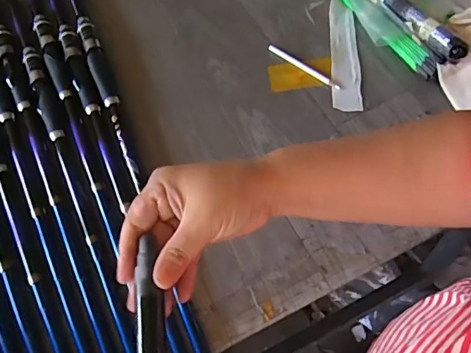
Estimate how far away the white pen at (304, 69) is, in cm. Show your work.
Opposite edges: (268, 46), (339, 88)
Actual span across the line of sight ≈ 12.1 cm
Span in the image = √((339 - 268)² + (88 - 46)²) = 82 px
Focal length ≈ 470 px
Depth = focal length · actual span / span in the image = 470 · 12.1 / 82 = 69.4 cm
